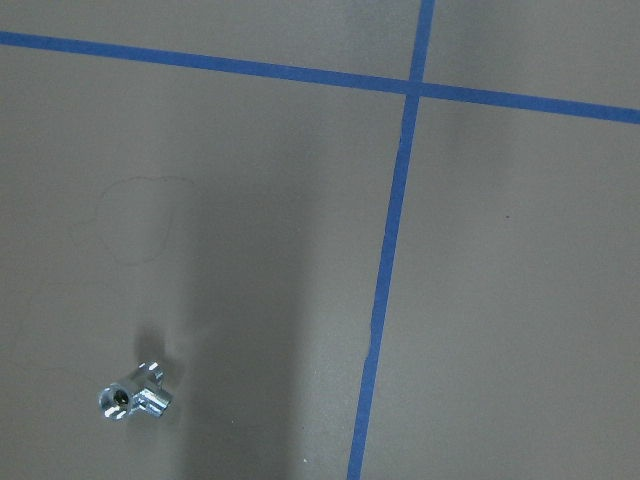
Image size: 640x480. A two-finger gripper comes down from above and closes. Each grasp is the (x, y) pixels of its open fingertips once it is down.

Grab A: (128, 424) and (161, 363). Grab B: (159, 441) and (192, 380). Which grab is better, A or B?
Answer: A

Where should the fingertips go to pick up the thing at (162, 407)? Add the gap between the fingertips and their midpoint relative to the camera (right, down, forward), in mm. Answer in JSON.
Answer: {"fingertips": [[117, 428], [167, 358]], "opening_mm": 64, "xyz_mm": [-128, 112, 331]}

